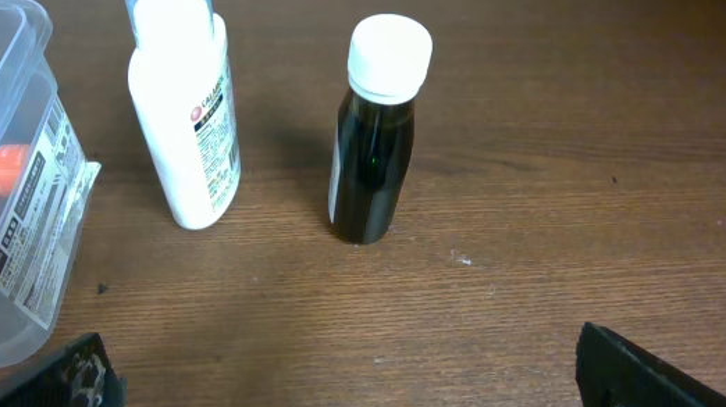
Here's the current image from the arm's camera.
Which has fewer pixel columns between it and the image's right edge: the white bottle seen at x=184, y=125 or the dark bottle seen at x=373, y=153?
the dark bottle
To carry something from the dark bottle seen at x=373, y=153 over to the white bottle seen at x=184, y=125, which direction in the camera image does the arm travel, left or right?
left
